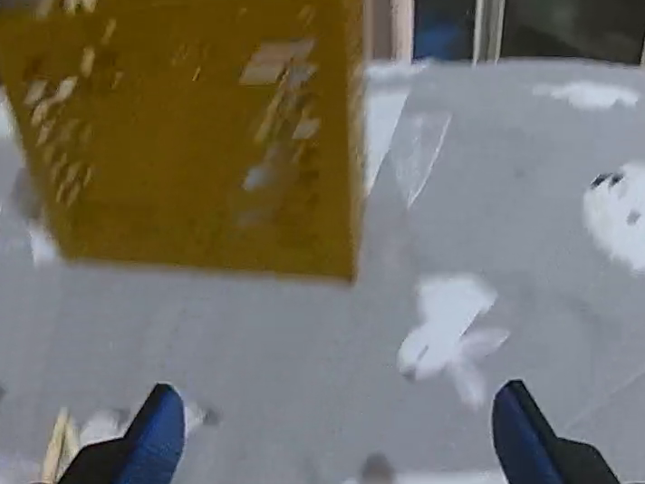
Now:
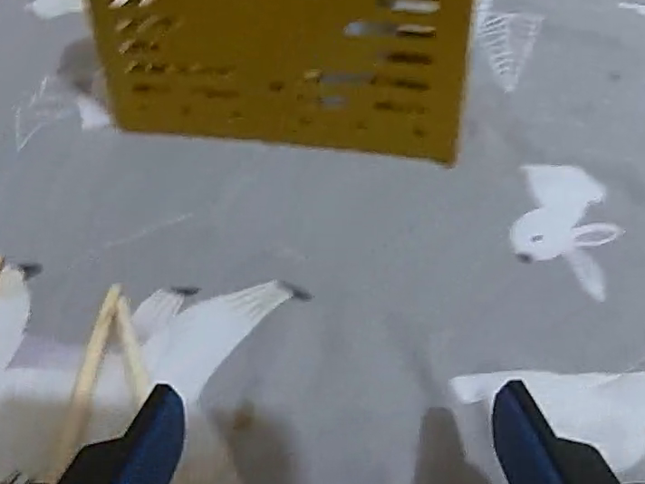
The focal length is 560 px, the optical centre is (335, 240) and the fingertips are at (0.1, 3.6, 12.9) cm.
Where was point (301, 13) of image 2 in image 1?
[206, 160]
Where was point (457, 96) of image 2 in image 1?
[347, 230]
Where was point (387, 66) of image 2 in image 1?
[285, 204]
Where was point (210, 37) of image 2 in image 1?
[131, 182]
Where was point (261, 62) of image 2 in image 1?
[177, 203]
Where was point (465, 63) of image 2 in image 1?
[349, 202]
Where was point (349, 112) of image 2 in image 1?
[257, 245]
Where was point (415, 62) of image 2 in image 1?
[308, 200]
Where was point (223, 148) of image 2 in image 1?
[153, 276]
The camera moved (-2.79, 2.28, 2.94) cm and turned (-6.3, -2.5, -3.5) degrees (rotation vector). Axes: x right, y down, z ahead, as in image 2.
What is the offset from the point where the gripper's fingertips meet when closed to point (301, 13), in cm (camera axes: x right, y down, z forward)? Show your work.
Same point in image 1: (206, 160)
Lens distortion: too large to triangulate
Depth ≈ 18.5 cm
Right of the camera ≈ -1.2 cm
Down from the camera ≈ -8.0 cm
Offset = (right, down, depth) - fingertips = (-1.2, -8.0, 18.5) - (0.1, 3.6, 12.9) = (-1.3, -11.6, 5.6) cm
Between the fingers? no
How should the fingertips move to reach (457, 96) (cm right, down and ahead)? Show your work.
Same point in image 1: (347, 230)
Lens distortion: small
Without the rotation = (347, 230) rotated by (6.3, 2.5, 3.5) degrees = (374, 169)
Shift in x = 374 - 457 = -83 px
Pixels from centre = 374 - 335 = 39 px
Depth = (focal length * move right - pixels from centre * move ahead) / shift = (560 * (-2.79) - 39 * 2.94) / (-83) = (-1562.4 - 114.66) / (-83) = -1677.06 / (-83) = 20.2 cm
Right of the camera ≈ 4.6 cm
Down from the camera ≈ -5.4 cm
Offset = (right, down, depth) - fingertips = (4.6, -5.4, 20.2) - (0.1, 3.6, 12.9) = (4.5, -9.0, 7.3) cm
Between the fingers? no
